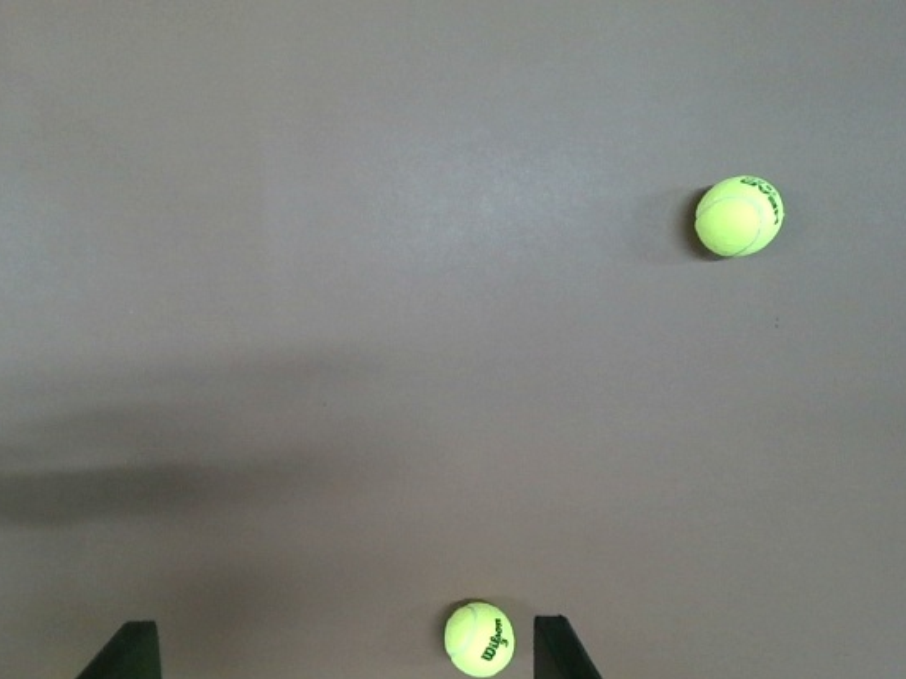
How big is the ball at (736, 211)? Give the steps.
Actual size ≈ 6.6 cm
Edges: (726, 179), (751, 254)
Size in the image = sqrt((751 - 726)^2 + (254 - 179)^2) = 79 px
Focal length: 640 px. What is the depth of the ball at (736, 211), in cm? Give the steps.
Distance from the camera = focal length * actual size / size in the image = 640 * 6.6 / 79 = 53.5 cm
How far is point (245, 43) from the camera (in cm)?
53.7
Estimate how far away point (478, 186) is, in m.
0.563
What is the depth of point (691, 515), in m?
0.631
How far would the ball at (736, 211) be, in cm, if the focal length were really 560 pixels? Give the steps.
Distance from the camera = focal length * actual size / size in the image = 560 * 6.6 / 79 = 46.8 cm
